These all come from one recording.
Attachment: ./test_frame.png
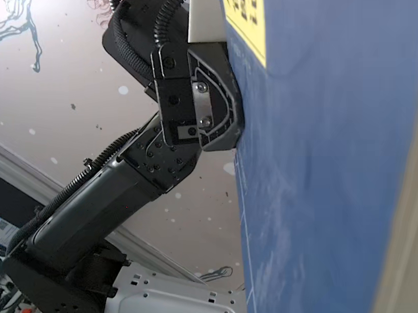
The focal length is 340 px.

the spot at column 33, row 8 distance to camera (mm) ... 709
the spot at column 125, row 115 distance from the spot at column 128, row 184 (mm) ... 395
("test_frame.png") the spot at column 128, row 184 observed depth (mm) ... 385
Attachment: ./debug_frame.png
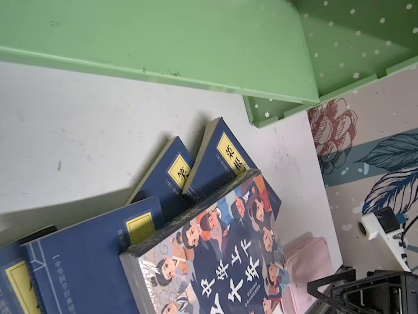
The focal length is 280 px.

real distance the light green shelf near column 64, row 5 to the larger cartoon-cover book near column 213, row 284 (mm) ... 256
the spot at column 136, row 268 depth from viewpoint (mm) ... 228
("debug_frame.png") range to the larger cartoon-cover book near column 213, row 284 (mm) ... 291
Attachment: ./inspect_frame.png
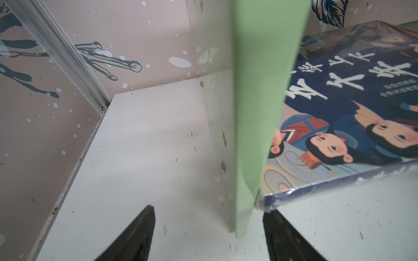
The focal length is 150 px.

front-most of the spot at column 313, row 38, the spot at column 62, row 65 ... spot at column 313, row 38
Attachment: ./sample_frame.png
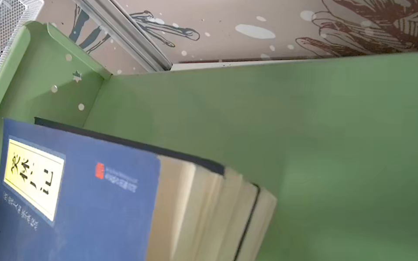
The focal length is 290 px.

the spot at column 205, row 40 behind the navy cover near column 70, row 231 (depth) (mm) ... 504
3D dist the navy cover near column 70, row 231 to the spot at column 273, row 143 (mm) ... 103
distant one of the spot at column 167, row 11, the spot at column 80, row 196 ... spot at column 167, row 11
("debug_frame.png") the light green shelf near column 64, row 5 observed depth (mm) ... 142
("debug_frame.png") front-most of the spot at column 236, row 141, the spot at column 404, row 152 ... spot at column 236, row 141
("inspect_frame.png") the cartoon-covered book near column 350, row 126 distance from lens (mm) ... 99
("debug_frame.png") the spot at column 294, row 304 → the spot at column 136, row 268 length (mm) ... 320
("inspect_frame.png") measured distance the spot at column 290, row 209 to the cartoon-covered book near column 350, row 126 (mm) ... 153
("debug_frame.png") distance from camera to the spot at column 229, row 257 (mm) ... 319
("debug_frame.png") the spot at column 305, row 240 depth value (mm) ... 585
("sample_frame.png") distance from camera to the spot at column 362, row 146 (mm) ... 135
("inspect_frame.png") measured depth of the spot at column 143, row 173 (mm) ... 273
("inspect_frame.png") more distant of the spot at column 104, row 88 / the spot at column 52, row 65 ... spot at column 104, row 88
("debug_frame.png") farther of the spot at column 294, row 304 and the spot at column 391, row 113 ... spot at column 391, row 113
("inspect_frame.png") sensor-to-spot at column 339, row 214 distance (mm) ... 195
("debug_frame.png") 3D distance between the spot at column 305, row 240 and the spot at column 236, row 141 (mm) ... 293
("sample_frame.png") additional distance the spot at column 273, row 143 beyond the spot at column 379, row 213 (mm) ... 34
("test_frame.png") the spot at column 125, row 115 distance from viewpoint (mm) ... 760
